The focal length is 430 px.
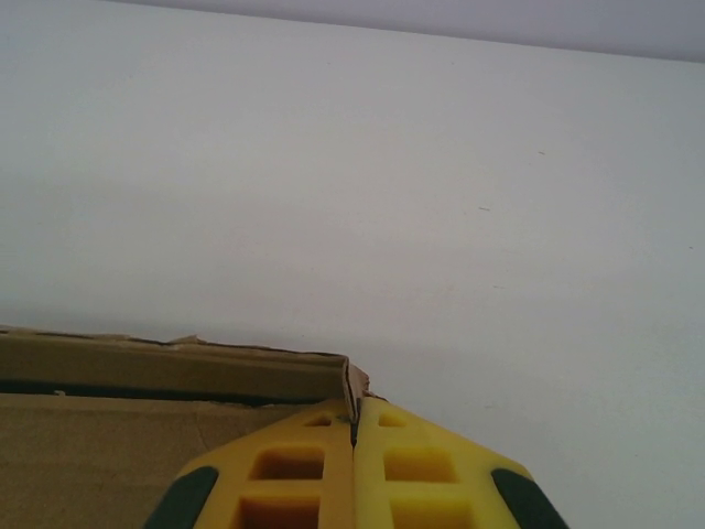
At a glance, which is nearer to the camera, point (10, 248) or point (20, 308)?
point (20, 308)

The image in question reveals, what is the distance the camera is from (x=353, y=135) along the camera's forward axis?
377 millimetres

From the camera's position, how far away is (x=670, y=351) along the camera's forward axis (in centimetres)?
24.7

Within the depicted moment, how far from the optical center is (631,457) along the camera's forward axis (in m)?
0.20

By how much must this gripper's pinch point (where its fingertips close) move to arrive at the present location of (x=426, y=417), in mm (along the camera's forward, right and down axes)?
(120, 35, 41)

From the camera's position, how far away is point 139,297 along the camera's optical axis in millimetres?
252

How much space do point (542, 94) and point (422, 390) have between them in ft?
1.21

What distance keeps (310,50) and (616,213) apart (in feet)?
1.19

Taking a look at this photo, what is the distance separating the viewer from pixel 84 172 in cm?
32.5

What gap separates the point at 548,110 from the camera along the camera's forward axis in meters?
0.42

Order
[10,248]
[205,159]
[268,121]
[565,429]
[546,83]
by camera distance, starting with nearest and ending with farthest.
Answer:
[565,429]
[10,248]
[205,159]
[268,121]
[546,83]

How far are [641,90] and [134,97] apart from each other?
52.4 centimetres

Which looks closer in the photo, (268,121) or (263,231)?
(263,231)

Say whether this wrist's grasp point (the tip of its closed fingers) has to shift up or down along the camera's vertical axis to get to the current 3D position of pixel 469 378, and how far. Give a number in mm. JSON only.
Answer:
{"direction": "down", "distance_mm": 25}

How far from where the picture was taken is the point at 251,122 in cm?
38.2

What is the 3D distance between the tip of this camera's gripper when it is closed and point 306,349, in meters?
0.14

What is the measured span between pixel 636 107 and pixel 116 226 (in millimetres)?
494

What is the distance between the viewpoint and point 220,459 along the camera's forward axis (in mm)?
68

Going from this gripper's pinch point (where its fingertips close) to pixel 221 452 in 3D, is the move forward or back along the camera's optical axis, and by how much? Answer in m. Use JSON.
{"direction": "back", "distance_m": 0.025}

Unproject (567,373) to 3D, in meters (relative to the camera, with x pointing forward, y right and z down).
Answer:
(0.234, 0.117, 0.060)

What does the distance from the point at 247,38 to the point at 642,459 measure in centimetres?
53.5

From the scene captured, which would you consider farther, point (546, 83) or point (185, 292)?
point (546, 83)

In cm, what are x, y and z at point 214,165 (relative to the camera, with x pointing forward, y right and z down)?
(33.8, -11.1, -7.7)

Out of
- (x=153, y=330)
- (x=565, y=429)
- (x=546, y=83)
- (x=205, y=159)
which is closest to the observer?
(x=565, y=429)

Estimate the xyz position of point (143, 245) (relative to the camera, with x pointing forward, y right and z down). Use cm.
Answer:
(27.9, -13.8, -1.2)

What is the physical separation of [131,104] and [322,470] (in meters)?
0.42

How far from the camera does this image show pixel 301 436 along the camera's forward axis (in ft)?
0.24
